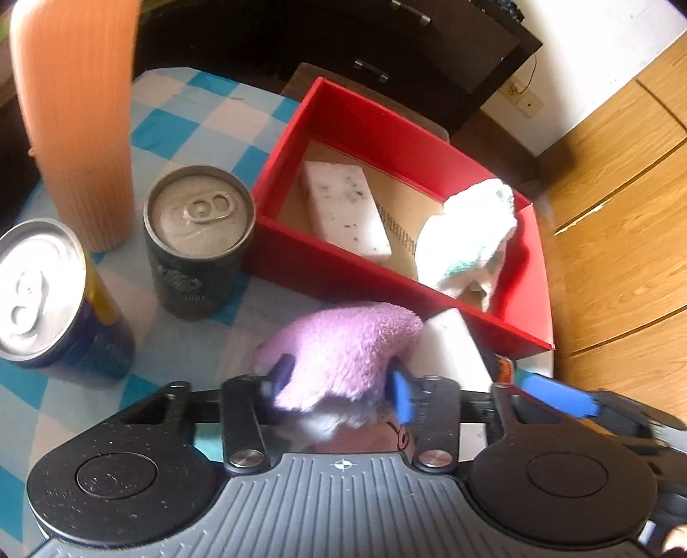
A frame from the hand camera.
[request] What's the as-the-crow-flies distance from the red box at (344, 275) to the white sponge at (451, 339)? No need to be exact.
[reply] Around 8 centimetres, point to point.
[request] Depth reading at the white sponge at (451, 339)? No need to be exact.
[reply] Approximately 19 centimetres.
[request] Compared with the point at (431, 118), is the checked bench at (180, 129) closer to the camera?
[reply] Yes.
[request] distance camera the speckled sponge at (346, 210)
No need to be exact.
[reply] 26 centimetres.
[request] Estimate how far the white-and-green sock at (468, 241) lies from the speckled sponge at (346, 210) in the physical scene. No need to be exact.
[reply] About 11 centimetres apart.
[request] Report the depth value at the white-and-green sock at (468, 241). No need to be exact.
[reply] It's roughly 26 centimetres from the lens.
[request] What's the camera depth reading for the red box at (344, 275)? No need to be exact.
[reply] Roughly 20 centimetres.
